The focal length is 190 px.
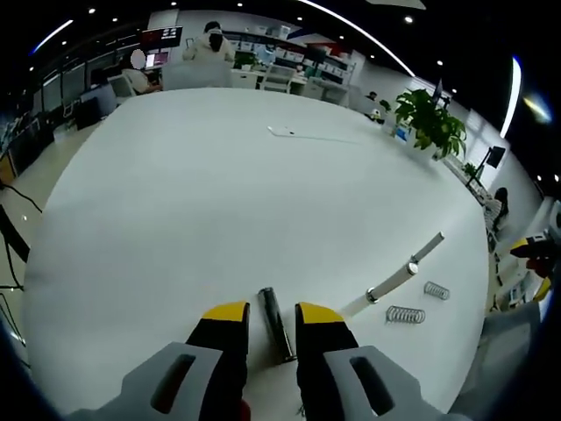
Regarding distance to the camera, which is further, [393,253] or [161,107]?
[161,107]

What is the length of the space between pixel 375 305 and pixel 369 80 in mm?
7531

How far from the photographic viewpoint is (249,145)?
0.30 meters

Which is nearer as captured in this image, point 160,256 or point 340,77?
point 160,256

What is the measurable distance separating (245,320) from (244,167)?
211 millimetres

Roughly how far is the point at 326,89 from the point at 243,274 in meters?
1.82

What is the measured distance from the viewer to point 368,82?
185.33 inches

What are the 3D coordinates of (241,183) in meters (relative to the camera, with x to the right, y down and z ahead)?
(-0.043, -0.044, 0.226)

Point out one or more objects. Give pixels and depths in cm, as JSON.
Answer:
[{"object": "metal pin", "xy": [277, 324], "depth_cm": 11.7}]

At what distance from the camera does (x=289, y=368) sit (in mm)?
102

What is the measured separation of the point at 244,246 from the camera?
0.17m

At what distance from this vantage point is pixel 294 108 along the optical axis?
0.60 metres

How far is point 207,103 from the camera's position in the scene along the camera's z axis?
45.9 cm

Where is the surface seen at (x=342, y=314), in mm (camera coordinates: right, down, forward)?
(57, 82, 139)

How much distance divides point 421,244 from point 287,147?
0.29 m

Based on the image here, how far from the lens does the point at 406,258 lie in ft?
0.66

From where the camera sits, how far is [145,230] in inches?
5.90

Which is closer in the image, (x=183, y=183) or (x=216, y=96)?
(x=183, y=183)
